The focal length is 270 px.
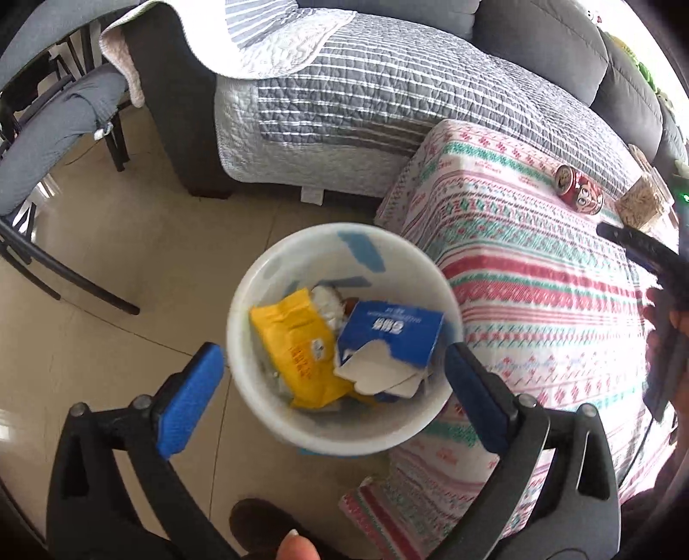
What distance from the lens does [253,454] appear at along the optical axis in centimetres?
38.1

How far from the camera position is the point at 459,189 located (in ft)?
0.830

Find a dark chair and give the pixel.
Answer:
(52, 142)

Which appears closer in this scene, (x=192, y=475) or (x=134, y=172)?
(x=192, y=475)

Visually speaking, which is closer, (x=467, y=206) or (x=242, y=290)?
(x=242, y=290)

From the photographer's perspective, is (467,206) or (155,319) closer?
(467,206)

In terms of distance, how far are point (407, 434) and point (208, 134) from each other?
0.553 m

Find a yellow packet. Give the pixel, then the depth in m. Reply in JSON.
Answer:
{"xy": [297, 345], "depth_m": 0.227}

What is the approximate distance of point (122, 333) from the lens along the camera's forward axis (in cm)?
45.4

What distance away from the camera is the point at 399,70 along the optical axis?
29.1 centimetres

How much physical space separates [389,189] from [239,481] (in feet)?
2.010

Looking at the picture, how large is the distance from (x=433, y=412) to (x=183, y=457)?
490 millimetres

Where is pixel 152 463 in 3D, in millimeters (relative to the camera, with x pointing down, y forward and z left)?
(48, 40, 45)

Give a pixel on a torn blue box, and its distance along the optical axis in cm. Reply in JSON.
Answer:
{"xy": [392, 332], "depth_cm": 20.8}

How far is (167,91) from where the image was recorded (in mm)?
329

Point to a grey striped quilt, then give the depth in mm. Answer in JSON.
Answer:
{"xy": [366, 99], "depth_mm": 323}

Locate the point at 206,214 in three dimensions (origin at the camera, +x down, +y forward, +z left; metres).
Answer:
(-0.141, 0.604, 0.318)

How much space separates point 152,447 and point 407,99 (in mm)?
425

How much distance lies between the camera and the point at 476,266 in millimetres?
210

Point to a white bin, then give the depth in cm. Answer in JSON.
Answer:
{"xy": [259, 276], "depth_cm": 20.4}

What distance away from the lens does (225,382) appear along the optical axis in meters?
0.439

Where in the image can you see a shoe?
[259, 530]

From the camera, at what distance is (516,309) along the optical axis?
0.618 feet
